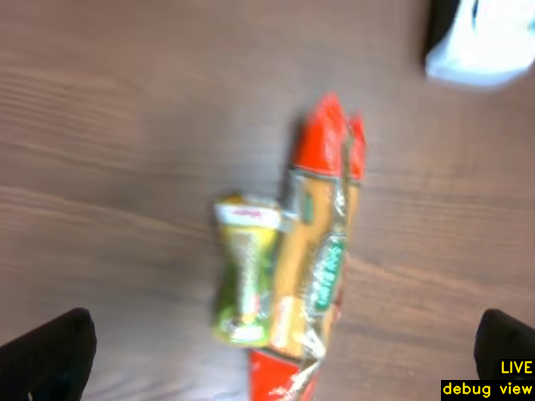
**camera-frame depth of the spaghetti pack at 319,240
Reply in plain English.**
From the lens, the spaghetti pack at 319,240 is about 0.333 m away.

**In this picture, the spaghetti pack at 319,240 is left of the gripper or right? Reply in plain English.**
The side of the gripper that the spaghetti pack at 319,240 is on is the right.

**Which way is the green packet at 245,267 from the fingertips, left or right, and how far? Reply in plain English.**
Relative to the jaws, the side-to-side position of the green packet at 245,267 is 0.029 m to the left.

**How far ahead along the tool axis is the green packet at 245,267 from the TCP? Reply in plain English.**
In the pointing direction, the distance still to close between the jaws and the green packet at 245,267 is 0.191 m.

